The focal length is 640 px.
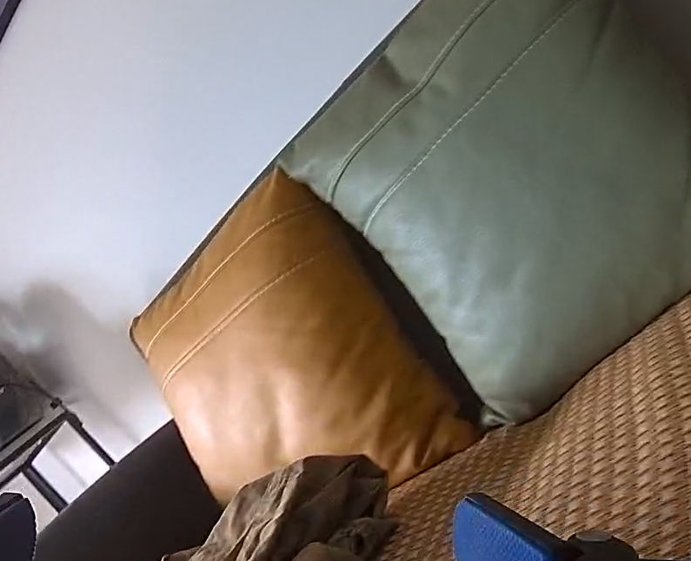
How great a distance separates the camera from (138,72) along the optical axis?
0.949 m

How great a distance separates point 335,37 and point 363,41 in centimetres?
4.0

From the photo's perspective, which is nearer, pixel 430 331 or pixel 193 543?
pixel 430 331

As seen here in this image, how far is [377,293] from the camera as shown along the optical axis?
2.356ft

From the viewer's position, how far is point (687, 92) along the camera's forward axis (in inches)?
19.17

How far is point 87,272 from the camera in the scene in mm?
1140

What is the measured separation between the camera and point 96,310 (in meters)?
1.169

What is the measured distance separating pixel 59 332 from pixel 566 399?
1017 mm

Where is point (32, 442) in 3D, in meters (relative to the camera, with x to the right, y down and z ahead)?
(-0.613, 0.316, 1.158)

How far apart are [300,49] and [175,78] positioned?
0.208 meters

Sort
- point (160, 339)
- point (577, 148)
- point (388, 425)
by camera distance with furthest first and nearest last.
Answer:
point (160, 339), point (388, 425), point (577, 148)

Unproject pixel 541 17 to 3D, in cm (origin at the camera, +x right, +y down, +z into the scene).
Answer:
(17.7, -23.0, 52.5)

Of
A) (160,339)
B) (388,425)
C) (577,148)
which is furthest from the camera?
(160,339)

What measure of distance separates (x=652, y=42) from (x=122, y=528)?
3.018 ft

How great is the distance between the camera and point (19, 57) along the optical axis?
3.323 ft

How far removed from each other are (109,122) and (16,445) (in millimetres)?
639

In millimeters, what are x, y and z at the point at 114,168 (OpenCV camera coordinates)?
(-377, -193, 1030)

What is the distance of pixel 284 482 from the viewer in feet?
1.977

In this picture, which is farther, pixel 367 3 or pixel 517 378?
pixel 367 3

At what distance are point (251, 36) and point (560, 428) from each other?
0.655m

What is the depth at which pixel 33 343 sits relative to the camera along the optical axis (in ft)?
4.184

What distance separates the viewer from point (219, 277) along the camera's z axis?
780 millimetres
